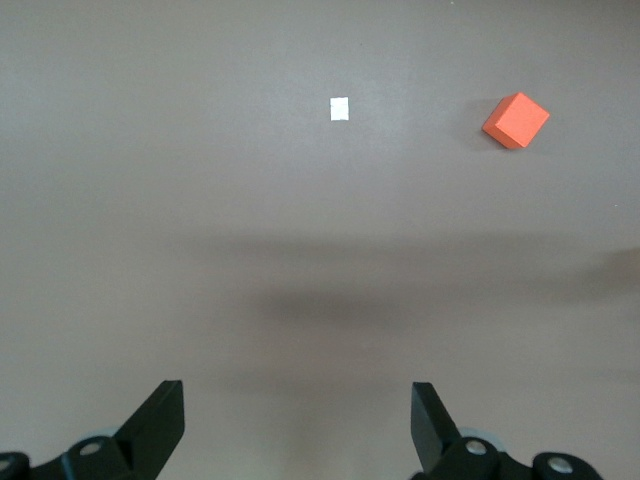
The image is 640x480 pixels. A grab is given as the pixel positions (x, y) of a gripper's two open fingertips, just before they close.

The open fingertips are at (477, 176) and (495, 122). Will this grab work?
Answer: No

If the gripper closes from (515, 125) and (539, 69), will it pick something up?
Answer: No

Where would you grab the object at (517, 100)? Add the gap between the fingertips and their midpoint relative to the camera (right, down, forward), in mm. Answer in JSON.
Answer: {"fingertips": [[487, 102], [533, 143]], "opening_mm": 84, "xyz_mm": [247, -159, 506]}

